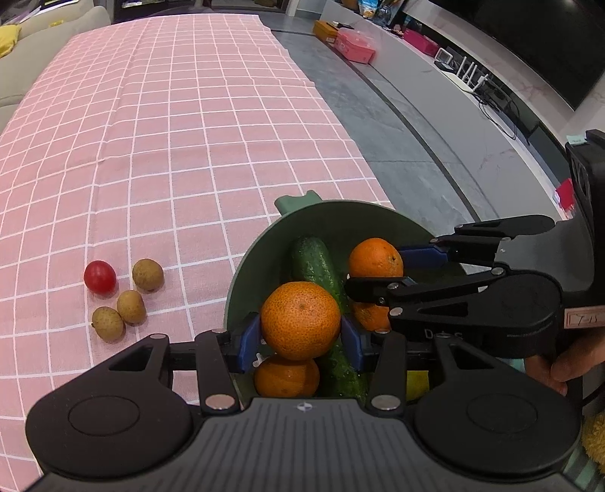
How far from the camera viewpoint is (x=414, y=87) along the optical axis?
1.356m

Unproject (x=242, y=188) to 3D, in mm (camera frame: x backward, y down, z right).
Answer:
(-286, -66, -64)

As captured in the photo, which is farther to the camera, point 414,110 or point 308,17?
point 308,17

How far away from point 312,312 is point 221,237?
15.1 cm

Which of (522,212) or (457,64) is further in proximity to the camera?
(457,64)

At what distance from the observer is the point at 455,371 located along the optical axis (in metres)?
0.067

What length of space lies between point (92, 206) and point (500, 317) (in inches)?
13.23

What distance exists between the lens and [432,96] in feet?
4.161

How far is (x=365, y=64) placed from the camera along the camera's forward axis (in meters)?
1.580

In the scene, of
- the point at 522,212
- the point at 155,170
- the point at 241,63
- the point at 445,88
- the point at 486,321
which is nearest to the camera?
the point at 486,321

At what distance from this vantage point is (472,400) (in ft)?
0.176

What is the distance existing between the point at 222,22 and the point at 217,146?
0.564 m

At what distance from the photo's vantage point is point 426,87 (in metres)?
1.277

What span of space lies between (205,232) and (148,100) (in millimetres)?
253

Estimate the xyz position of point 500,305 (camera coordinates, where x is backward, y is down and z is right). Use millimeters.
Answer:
(-103, 24, 87)

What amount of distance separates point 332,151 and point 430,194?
31.74 inches

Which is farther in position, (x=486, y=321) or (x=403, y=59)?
(x=403, y=59)

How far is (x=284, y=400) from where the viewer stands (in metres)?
0.062

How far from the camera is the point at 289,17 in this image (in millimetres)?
1896

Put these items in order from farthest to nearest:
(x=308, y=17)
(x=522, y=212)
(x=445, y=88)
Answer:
1. (x=308, y=17)
2. (x=445, y=88)
3. (x=522, y=212)

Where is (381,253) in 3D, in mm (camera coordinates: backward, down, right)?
(-178, 0, 50)

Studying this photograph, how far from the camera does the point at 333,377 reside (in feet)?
0.557

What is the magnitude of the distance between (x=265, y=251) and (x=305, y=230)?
0.037 metres
